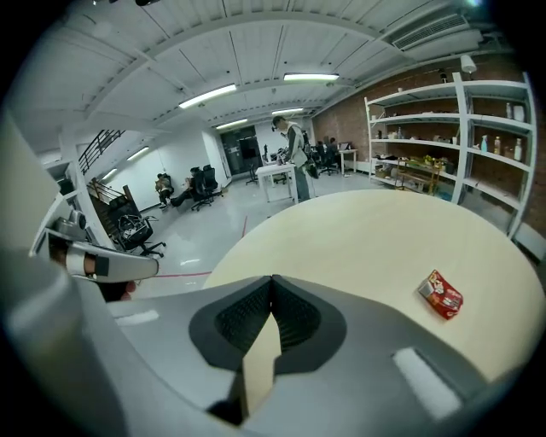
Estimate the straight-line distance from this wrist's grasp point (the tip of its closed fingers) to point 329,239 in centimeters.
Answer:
26.4

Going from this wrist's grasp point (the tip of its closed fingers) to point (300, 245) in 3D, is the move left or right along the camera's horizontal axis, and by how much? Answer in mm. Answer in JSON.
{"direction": "right", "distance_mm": 75}

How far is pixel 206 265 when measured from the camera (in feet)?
4.444

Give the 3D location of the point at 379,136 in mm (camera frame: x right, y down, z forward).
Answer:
(2201, -1619, 2023)

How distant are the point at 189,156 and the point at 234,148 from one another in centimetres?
224.9

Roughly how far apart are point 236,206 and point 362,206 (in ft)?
9.488

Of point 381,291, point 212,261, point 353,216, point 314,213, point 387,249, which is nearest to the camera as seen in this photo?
point 381,291

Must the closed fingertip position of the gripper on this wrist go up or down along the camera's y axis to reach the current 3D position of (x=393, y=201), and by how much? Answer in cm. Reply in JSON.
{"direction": "up", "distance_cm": 10.1}

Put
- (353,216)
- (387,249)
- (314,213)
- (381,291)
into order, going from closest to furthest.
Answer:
(381,291), (387,249), (353,216), (314,213)

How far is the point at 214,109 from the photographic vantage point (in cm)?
328.1

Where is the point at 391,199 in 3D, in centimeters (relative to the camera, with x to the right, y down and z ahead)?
(48.0, -5.7, 42.2)

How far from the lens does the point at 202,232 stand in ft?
6.972

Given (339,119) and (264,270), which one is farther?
(339,119)

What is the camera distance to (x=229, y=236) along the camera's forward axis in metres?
1.835

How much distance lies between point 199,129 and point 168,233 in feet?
11.763

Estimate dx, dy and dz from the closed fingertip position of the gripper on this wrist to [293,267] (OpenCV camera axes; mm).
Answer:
(48, 66, 162)

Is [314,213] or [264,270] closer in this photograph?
[264,270]

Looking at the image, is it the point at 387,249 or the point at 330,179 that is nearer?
the point at 387,249

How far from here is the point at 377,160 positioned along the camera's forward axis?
2.218 meters

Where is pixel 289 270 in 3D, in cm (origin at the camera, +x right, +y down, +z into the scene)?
(3.2, 12.4, 26.2)

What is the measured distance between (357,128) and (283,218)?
4590 mm

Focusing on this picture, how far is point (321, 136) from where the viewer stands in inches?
212.20

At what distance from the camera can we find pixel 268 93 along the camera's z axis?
3.125m

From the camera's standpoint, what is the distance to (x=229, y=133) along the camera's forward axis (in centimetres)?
523.3

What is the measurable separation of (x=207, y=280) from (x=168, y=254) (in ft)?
6.883

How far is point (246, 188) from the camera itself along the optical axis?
458.4 centimetres

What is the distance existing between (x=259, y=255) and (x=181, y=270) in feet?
5.267
